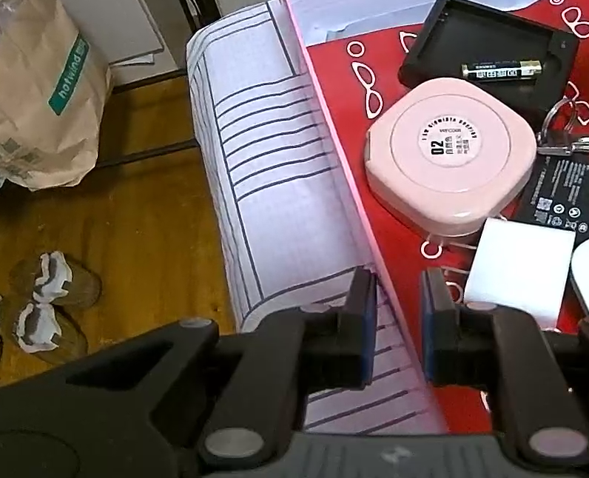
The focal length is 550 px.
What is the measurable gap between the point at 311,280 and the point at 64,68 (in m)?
0.874

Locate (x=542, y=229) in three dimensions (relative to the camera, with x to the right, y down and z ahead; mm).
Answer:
(106, -2, 220)

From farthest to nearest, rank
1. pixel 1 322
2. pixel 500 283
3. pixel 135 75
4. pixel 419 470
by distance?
1. pixel 135 75
2. pixel 1 322
3. pixel 500 283
4. pixel 419 470

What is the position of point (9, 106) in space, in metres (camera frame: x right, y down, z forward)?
(-0.502, -0.204, 0.847)

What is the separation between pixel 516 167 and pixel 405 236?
0.061m

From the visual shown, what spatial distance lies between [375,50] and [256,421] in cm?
27.2

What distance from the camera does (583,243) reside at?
22.2cm

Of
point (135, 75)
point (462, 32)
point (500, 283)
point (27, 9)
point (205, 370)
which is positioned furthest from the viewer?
point (135, 75)

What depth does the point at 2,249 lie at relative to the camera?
121.7 cm

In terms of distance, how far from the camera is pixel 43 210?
1240 mm

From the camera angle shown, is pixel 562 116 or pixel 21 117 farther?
pixel 21 117

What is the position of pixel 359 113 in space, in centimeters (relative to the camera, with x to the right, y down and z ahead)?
(3.4, -6.7, 28.9)

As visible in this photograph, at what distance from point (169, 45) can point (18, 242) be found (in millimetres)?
599

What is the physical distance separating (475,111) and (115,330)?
0.952 metres

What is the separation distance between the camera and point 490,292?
0.216 metres

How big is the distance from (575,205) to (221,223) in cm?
18.9

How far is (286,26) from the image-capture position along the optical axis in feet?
1.140

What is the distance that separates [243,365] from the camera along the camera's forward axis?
8.1 cm

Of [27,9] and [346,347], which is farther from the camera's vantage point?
[27,9]

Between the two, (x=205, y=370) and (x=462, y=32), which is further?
(x=462, y=32)

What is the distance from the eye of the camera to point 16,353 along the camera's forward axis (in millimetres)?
1079

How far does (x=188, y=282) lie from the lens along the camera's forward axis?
1.060 m

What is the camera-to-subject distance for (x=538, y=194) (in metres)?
0.240
